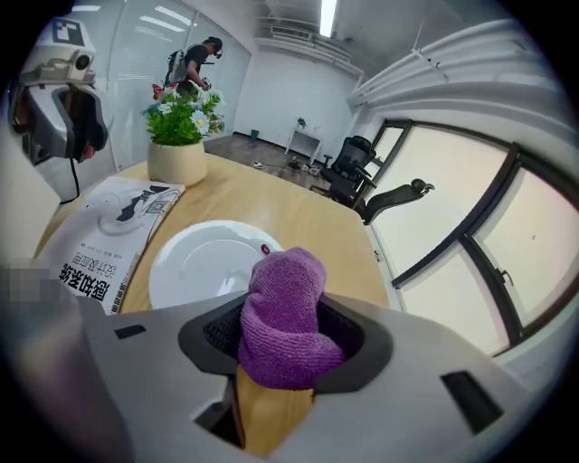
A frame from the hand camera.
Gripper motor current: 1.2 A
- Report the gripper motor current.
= The gripper motor current is 1.2 A.
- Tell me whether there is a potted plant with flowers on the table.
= Yes, a potted plant with flowers is on the table.
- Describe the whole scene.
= A gripper is over a light wooden table in a bright, white-walled room with windows along the right side. The table has a white plate, a printed book or magazine and a potted plant with flowers, and a purple cloth is between the gripper's jaws. A person in a dark cap stands in the background, and a black office chair is further back.
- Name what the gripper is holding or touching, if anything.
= A purple cloth.
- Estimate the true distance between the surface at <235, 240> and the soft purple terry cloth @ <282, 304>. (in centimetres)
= 11.9
